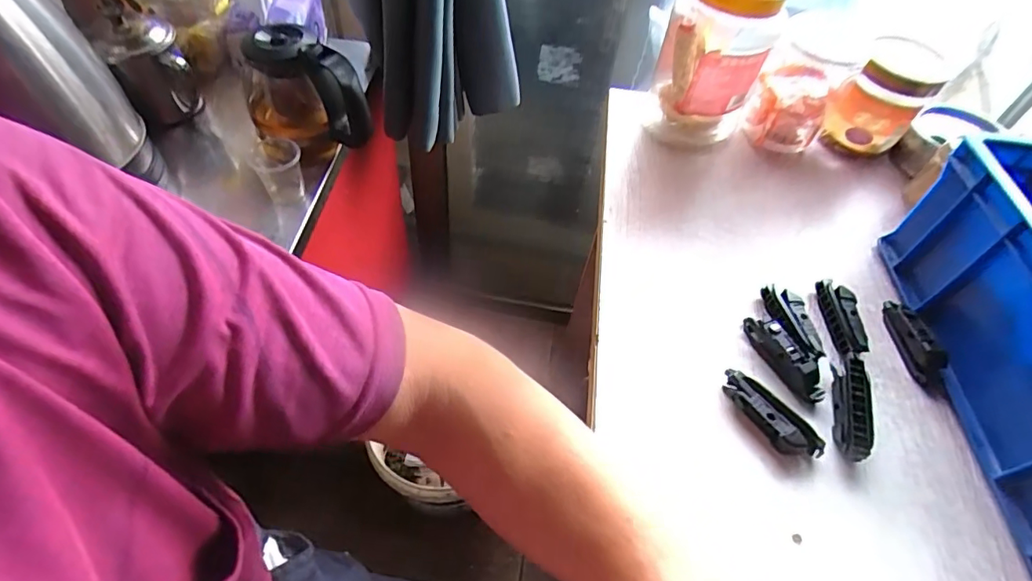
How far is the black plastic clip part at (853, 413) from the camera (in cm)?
38.2
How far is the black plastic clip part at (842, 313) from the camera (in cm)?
43.7
